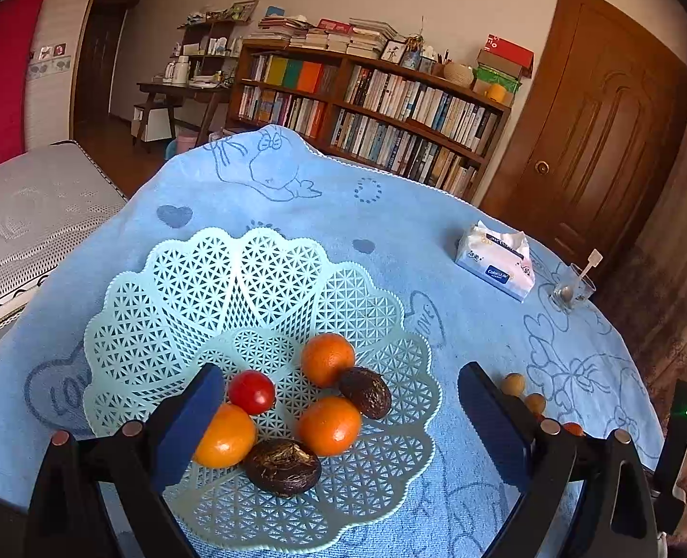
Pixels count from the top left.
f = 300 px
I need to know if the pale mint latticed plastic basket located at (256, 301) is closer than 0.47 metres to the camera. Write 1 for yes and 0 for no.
1
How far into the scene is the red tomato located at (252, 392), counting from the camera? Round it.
roughly 16 centimetres
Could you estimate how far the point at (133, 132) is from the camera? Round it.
roughly 227 centimetres
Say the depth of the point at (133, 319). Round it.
roughly 15 centimetres
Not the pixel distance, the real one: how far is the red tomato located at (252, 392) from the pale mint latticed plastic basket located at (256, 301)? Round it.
roughly 9 centimetres
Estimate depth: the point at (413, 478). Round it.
roughly 13 centimetres
